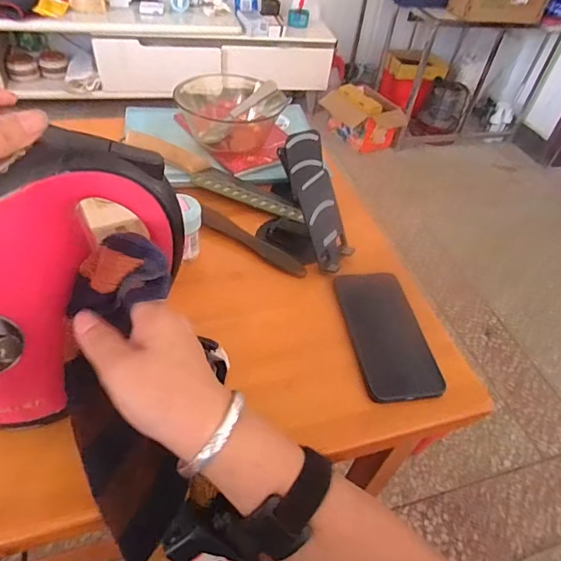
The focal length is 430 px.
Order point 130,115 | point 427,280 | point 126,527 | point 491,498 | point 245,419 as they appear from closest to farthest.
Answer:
point 245,419 < point 126,527 < point 130,115 < point 491,498 < point 427,280

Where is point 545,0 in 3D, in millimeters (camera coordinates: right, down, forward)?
(1089, -1151, 1771)

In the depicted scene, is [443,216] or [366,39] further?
[366,39]

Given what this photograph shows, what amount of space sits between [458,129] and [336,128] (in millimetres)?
617

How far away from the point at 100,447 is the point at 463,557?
38.39 inches

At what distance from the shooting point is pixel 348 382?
1.374ft

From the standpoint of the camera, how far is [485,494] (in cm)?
105.2

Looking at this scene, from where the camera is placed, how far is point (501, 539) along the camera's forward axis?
0.991 m

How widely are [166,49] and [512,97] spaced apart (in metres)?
1.653

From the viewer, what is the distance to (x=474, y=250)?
1.647m

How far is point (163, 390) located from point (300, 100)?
2.245 m

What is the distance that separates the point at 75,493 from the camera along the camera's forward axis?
355mm

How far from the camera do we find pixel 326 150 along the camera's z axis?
6.831 ft

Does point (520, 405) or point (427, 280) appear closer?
point (520, 405)

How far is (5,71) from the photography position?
1855 mm

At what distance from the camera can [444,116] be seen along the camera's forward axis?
6.900 ft

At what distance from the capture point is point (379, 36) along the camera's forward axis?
231.9 cm

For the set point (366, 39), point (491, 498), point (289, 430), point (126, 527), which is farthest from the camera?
point (366, 39)

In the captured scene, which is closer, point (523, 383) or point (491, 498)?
point (491, 498)

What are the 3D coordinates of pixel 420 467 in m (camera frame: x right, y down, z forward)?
(0.353, 0.472, 1.086)

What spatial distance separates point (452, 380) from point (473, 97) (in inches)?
81.38

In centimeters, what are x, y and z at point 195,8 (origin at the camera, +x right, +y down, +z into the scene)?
(-38.3, -122.5, 194.2)

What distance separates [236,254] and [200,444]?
0.307 metres
